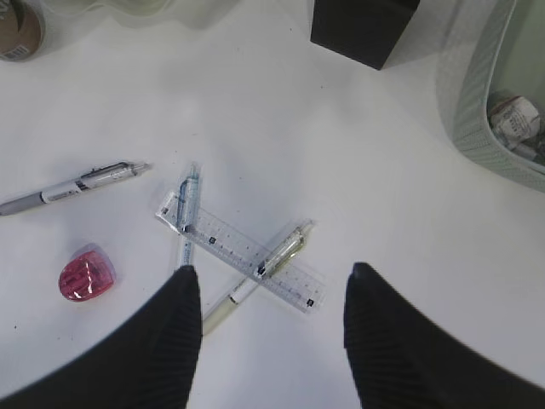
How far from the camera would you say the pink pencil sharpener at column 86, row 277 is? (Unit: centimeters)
36.1 centimeters

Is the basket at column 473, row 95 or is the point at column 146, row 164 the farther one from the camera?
the point at column 146, row 164

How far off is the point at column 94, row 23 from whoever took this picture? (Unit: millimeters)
400 millimeters

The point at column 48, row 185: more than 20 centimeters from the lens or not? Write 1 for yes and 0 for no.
1

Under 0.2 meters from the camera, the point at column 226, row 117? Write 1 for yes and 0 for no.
0

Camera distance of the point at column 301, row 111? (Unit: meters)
0.384 meters

